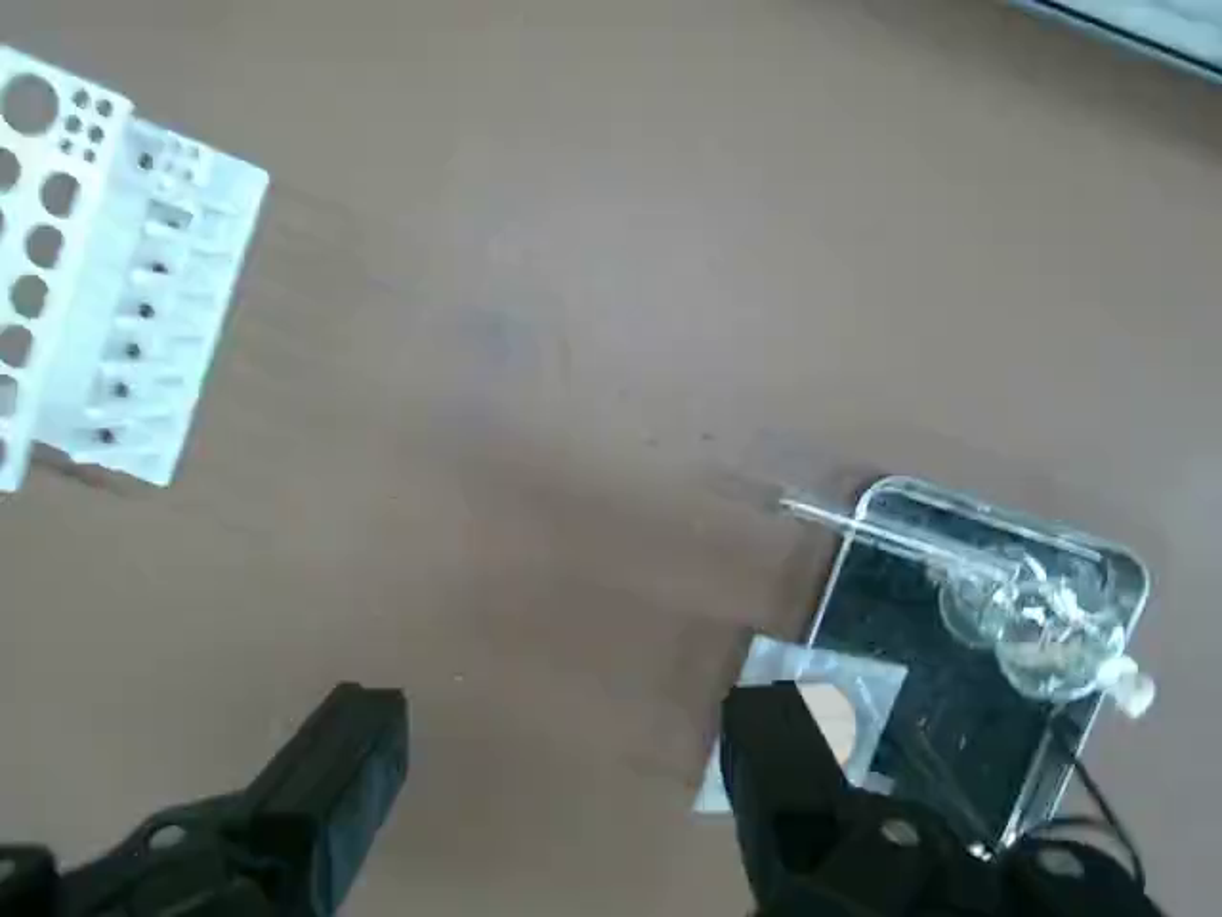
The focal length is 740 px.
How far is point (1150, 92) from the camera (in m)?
0.460
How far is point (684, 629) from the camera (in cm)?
50.7
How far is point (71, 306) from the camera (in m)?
0.393
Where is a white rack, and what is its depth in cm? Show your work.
Pixel: (128, 220)
Edges: (134, 117), (134, 474)
Apparent size = 474 - 117 = 357 px
Real size ≈ 22.7 cm
Depth = focal length * real size / apparent size = 740 * 22.7 / 357 = 47.1 cm
